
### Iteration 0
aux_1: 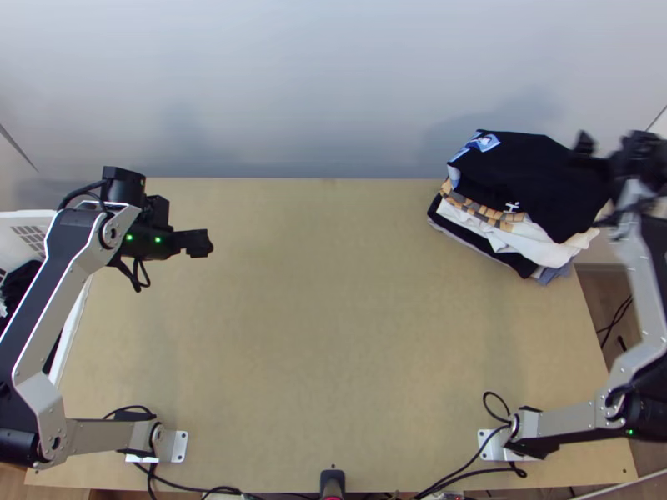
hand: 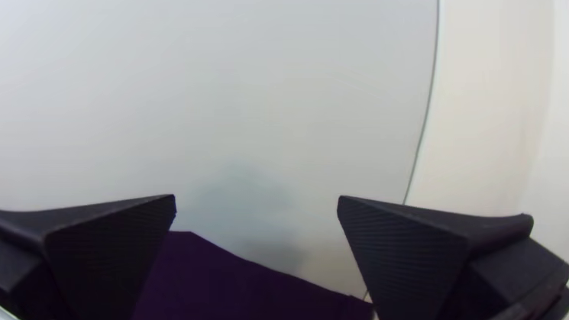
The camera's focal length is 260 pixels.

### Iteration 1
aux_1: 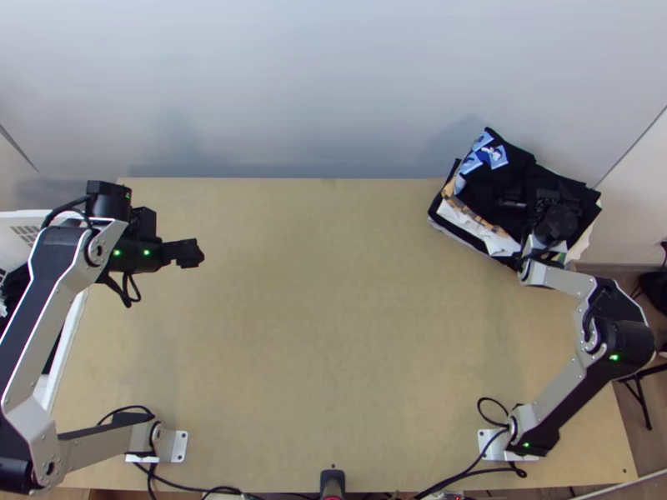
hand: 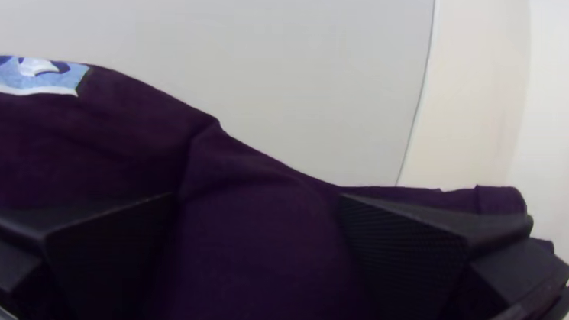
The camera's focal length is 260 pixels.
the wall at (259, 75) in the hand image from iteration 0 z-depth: 379 millimetres.
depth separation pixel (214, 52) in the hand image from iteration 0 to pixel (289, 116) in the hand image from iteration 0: 74 millimetres.
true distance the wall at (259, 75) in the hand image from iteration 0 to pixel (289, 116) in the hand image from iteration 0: 83 millimetres.
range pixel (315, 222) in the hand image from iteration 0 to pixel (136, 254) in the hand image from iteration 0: 485 millimetres.
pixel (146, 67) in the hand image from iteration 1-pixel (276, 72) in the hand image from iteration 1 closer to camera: Pixel (146, 67) in the hand image from iteration 1.
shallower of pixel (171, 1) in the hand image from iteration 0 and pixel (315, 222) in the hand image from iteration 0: Pixel (171, 1) in the hand image from iteration 0.
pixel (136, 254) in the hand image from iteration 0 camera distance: 72 millimetres.
